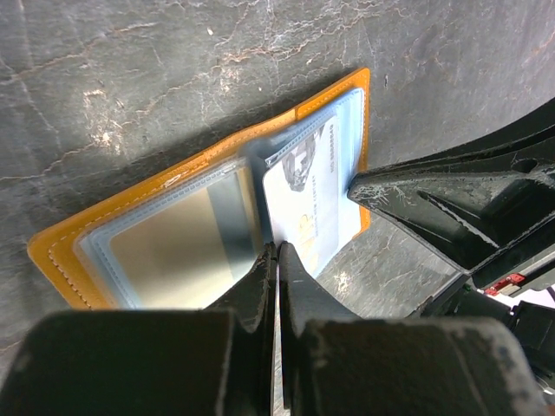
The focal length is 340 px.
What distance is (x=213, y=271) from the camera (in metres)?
0.14

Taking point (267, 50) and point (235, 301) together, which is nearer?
point (235, 301)

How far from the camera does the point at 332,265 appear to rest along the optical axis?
221mm

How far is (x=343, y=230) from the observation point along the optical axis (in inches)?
7.73

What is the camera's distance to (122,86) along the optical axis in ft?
0.33

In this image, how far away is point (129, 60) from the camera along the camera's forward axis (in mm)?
100

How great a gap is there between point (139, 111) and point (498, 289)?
18.8cm

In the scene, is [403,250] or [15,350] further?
[403,250]

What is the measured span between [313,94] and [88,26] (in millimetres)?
94

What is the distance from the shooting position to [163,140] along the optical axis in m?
0.12

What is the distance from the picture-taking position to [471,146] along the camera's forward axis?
0.562 ft

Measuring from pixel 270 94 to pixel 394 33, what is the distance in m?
0.09

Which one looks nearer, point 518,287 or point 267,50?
point 267,50

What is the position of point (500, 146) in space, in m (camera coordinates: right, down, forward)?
(0.106, -0.030, 0.164)

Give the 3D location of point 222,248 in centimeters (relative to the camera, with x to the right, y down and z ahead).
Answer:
(-2.4, 1.6, 13.7)

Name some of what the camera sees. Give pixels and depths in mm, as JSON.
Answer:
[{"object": "dull gold card", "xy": [173, 234], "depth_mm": 120}]

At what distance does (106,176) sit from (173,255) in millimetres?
35

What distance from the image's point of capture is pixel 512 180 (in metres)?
0.15
